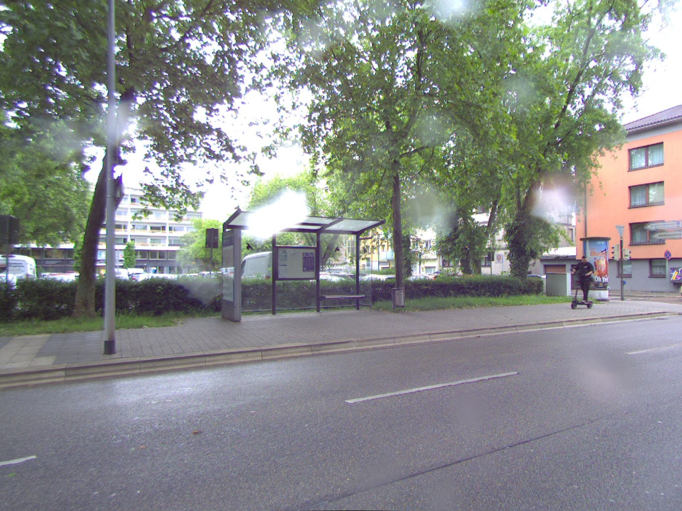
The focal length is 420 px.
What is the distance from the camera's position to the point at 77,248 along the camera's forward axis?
1102cm

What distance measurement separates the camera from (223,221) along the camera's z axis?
12050mm

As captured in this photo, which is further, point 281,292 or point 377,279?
point 377,279

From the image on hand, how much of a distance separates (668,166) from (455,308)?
26675 mm

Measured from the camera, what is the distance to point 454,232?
26231mm

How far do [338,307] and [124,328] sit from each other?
6.40 m

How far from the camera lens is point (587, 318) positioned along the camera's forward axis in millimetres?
12637

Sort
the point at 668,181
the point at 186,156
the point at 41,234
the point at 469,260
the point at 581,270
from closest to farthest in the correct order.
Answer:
the point at 581,270
the point at 186,156
the point at 469,260
the point at 668,181
the point at 41,234

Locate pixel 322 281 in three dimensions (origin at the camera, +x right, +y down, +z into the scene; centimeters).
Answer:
(-70, 95, 1584)

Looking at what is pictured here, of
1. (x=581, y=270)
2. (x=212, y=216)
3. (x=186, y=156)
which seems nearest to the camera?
(x=581, y=270)

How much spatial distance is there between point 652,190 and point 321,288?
28795mm

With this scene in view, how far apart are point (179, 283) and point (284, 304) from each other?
3.62 m

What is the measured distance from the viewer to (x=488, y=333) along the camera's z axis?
1015 cm

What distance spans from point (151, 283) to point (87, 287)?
1952 mm

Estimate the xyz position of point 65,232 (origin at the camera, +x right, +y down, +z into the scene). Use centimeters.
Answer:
(-3557, -285, 5556)

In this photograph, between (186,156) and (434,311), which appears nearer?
(434,311)

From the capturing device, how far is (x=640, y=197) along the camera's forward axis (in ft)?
104

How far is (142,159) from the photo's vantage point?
50.7ft

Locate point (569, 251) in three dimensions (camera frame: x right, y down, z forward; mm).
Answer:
(19933, -302, 36014)

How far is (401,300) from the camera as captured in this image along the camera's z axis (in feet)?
47.1

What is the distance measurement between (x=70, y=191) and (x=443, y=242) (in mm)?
44681

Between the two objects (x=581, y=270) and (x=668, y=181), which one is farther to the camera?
(x=668, y=181)

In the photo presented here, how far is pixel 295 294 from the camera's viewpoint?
50.7 ft
